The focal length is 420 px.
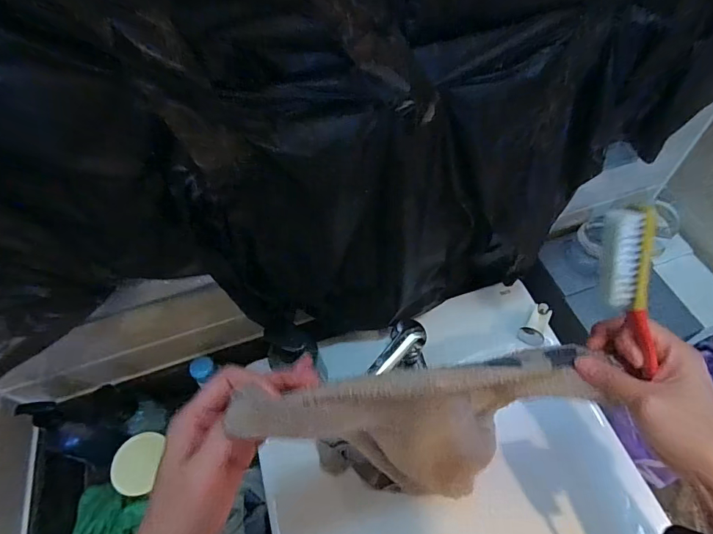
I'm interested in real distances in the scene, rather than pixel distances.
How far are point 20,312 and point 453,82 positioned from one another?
1.428ft

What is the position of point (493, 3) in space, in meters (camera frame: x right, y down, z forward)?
(0.110, -0.211, 0.333)

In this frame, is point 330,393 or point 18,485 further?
point 18,485

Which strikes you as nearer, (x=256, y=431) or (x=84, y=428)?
(x=256, y=431)

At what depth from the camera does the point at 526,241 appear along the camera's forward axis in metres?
0.549

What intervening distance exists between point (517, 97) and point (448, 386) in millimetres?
272

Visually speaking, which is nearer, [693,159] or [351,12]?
[351,12]

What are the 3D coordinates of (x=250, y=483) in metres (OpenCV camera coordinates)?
(-0.157, 0.323, 0.642)

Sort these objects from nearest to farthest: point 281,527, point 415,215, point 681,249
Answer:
point 415,215, point 281,527, point 681,249

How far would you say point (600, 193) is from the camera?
685 mm

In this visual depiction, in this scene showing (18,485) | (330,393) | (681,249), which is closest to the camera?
(330,393)

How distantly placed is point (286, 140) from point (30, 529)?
64.5 centimetres

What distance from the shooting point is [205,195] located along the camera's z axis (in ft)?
1.166

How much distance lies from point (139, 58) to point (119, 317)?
0.514 meters

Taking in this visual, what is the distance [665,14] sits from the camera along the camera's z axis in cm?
37.2

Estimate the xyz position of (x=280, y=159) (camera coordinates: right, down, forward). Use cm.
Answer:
(-6.3, -9.1, 36.3)

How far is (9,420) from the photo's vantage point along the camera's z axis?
0.638 meters

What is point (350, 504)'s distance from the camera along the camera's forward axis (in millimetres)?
592

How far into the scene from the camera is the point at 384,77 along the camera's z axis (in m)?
0.346

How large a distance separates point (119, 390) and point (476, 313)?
57.4 centimetres

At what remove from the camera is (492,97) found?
385 mm

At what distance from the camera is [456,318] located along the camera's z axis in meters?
0.681

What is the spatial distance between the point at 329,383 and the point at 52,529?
23.14 inches
